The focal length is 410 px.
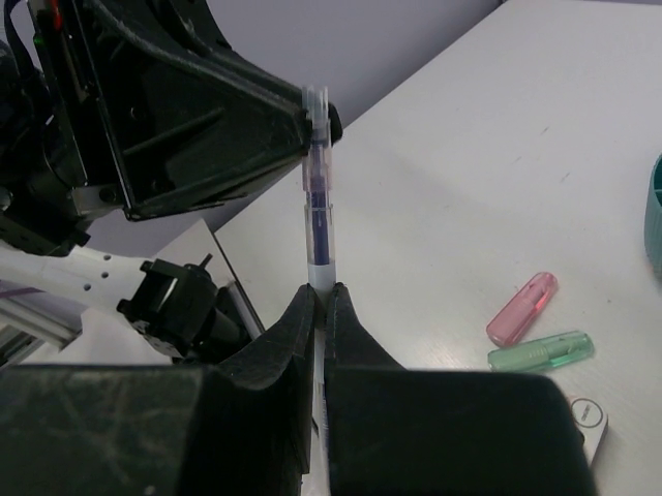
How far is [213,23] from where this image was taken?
18.5cm

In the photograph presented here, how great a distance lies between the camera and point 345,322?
0.105m

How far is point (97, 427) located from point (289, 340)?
0.063 meters

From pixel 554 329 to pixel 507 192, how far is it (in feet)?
0.585

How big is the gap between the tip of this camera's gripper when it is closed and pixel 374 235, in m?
0.380

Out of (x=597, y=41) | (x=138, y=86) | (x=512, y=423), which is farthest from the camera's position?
(x=597, y=41)

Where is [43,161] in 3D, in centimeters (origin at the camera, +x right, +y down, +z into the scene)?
(-15.8, -4.4, 21.4)

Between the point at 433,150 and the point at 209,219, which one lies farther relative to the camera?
the point at 209,219

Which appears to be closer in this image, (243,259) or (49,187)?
(49,187)

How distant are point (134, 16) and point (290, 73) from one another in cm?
55.1

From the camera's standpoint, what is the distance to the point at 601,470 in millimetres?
287

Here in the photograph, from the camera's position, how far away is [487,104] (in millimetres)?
584

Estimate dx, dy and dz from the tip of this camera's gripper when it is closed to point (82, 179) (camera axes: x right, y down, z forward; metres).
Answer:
(-0.098, -0.046, 0.013)

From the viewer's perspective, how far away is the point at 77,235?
0.275 metres

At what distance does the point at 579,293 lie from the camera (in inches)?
14.50

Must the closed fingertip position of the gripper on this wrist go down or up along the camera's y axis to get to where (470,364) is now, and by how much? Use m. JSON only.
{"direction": "down", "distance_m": 0.091}

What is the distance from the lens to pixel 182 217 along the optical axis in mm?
704

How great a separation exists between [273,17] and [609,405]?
639 millimetres

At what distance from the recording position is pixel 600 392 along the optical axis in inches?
12.44

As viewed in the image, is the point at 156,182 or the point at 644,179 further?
the point at 644,179

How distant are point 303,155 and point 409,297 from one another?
33.9 centimetres

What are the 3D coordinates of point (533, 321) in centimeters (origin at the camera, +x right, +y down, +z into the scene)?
(17.8, 7.1, 37.1)

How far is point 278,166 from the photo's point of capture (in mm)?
138

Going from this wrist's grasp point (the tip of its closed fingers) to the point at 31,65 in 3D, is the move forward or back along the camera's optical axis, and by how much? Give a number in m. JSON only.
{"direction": "forward", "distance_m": 0.058}

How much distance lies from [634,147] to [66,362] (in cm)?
83.5

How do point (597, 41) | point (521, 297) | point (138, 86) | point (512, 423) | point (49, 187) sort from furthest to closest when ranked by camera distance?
point (597, 41), point (521, 297), point (49, 187), point (138, 86), point (512, 423)

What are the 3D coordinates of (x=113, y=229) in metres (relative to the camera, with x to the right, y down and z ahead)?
(-0.370, -0.024, 0.657)
